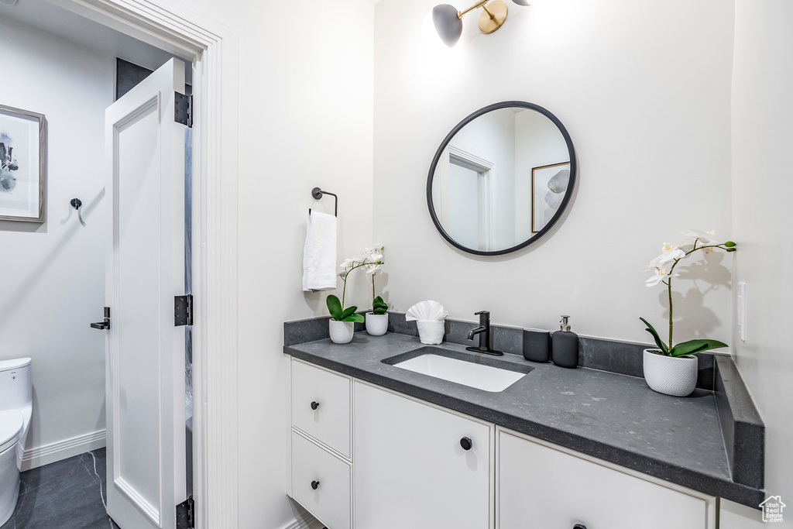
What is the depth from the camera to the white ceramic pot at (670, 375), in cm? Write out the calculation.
Edges: (643, 372), (697, 372)
True size parallel to the image plane ≈ 14.4 cm
Apparent size = 697 - 643 = 54 px
Focal length ≈ 360 px
Distance = focal length · true size / apparent size = 360 · 14.4 / 54 = 96.0 cm
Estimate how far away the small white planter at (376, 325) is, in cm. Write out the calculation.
Edges: (365, 324), (388, 324)
True size parallel to the image plane ≈ 11.1 cm
Apparent size = 388 - 365 = 23 px
Distance = focal length · true size / apparent size = 360 · 11.1 / 23 = 173.7 cm
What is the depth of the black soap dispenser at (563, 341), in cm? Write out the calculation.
Edges: (565, 315), (565, 368)
True size parallel to the image plane ≈ 17.8 cm
Apparent size = 368 - 315 = 53 px
Distance = focal length · true size / apparent size = 360 · 17.8 / 53 = 120.9 cm
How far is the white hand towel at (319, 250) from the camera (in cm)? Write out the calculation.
Edges: (320, 212), (319, 290)
True size parallel to the image plane ≈ 34.0 cm
Apparent size = √((320 - 319)² + (290 - 212)²) = 78 px
Distance = focal length · true size / apparent size = 360 · 34.0 / 78 = 156.9 cm
